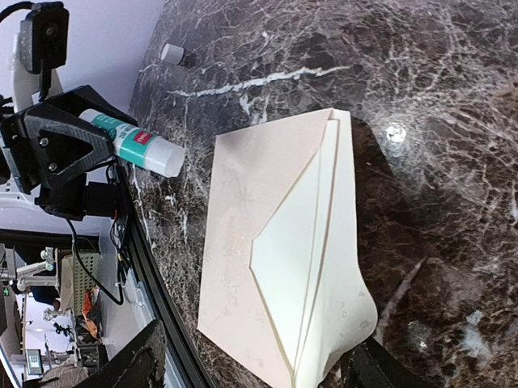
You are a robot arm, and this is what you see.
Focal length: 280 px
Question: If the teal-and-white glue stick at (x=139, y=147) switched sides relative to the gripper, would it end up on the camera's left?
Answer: no

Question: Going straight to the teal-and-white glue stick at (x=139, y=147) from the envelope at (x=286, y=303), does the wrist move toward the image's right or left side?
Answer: left

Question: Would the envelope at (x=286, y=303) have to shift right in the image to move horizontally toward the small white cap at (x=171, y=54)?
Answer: no

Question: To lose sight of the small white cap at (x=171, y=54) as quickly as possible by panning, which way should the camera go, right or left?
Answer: right

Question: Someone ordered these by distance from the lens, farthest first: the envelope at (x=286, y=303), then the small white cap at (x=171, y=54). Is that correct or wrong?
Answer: wrong

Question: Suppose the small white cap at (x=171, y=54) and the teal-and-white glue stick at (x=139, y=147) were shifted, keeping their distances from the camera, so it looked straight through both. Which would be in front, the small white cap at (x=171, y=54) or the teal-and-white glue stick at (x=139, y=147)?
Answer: the teal-and-white glue stick

